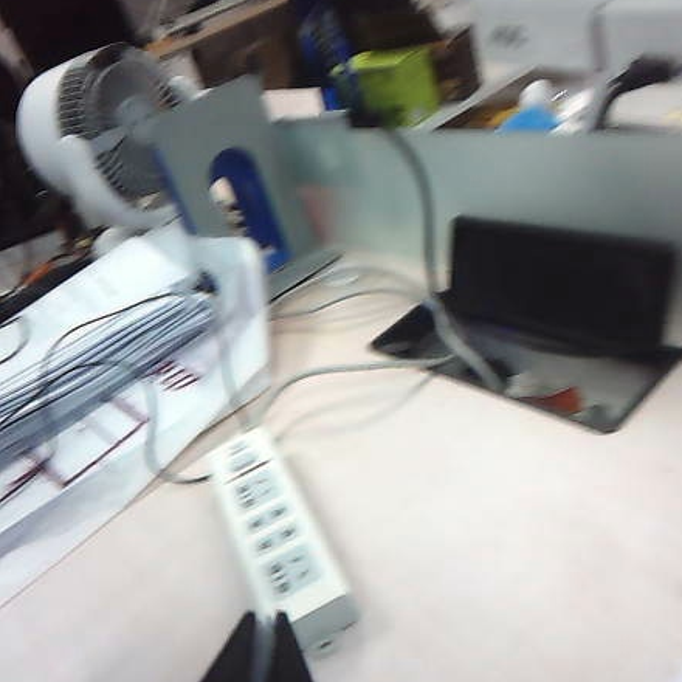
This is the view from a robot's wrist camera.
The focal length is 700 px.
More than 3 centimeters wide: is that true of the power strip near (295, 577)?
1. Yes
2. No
1
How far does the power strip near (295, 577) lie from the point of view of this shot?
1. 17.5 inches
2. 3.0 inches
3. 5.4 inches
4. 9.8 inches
1
